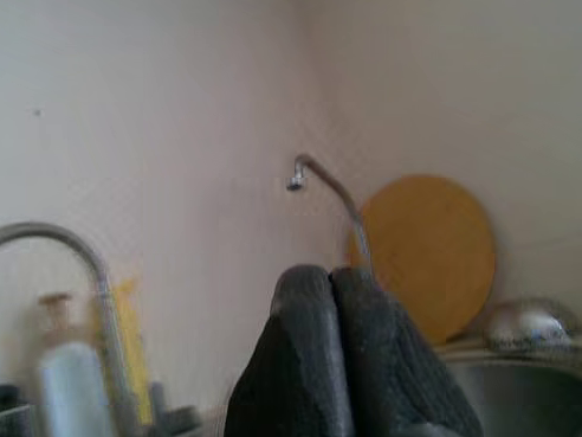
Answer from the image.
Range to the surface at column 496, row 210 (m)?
0.736 m
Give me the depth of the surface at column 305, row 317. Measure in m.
0.070 m
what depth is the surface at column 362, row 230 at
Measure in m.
0.817 m
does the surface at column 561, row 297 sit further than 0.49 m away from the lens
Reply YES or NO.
YES
